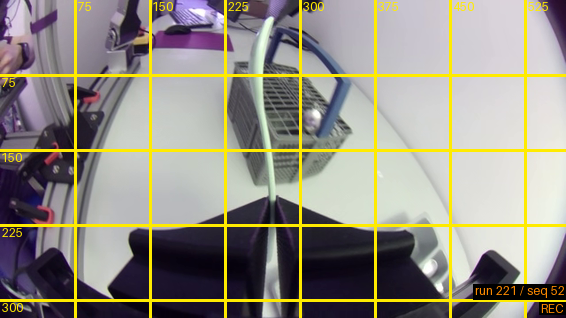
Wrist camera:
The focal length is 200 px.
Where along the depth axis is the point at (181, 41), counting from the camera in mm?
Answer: 670mm
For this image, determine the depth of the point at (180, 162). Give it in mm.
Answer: 317mm
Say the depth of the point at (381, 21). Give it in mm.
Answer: 662mm
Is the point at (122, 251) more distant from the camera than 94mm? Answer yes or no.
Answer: yes
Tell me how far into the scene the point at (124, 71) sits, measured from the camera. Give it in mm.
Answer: 375mm
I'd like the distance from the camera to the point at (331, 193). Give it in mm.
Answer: 373mm
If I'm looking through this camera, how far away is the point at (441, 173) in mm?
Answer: 499mm
